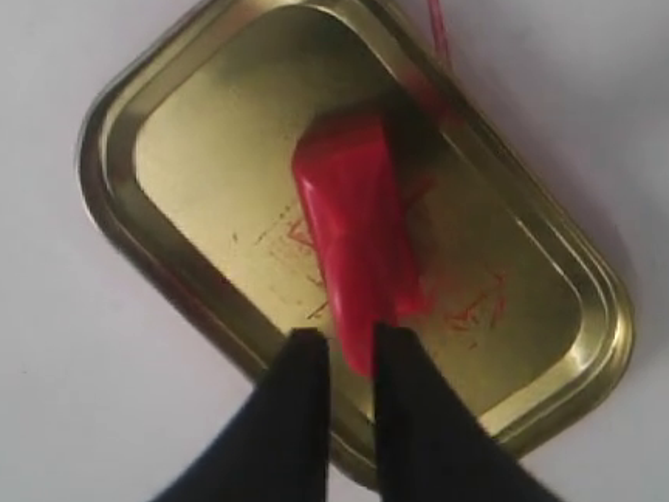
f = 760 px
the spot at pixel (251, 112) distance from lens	174mm
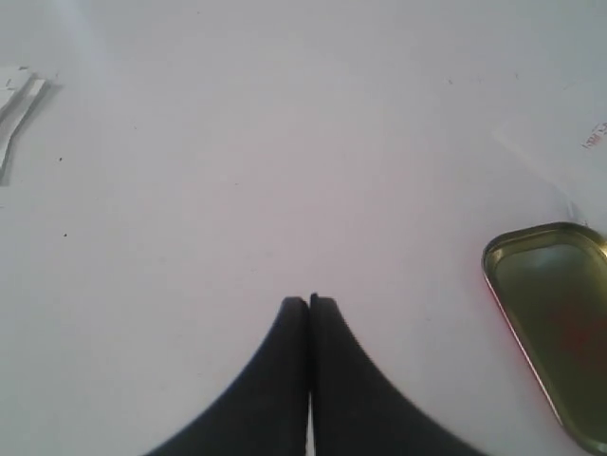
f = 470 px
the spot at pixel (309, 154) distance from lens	367mm
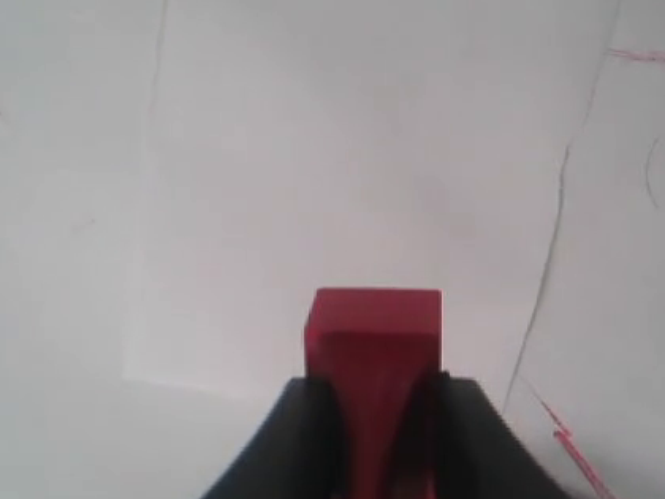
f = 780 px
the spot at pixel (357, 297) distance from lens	127mm
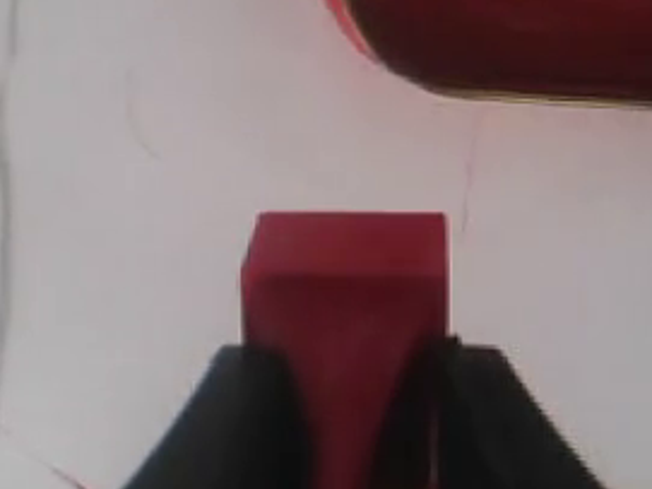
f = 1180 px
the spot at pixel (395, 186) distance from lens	227mm
